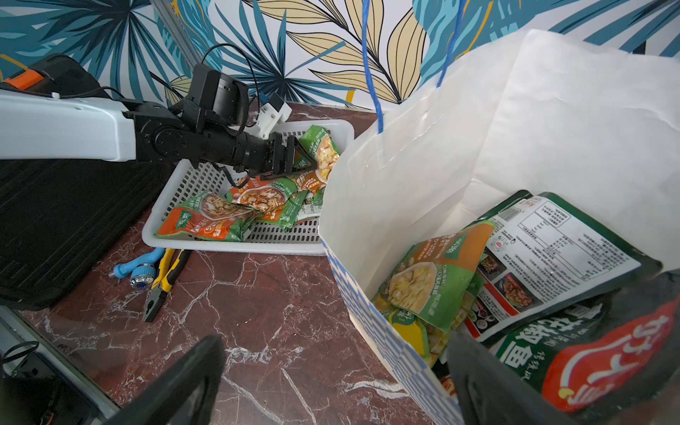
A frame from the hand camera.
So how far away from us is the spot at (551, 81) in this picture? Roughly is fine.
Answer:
About 0.23 meters.
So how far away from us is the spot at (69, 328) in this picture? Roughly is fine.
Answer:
About 0.45 meters.
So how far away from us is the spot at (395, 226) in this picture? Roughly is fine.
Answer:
About 0.32 meters.
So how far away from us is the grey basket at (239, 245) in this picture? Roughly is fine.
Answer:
About 0.36 meters.
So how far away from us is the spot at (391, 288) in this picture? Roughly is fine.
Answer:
About 0.35 meters.
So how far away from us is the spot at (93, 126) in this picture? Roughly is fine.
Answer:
About 0.25 meters.
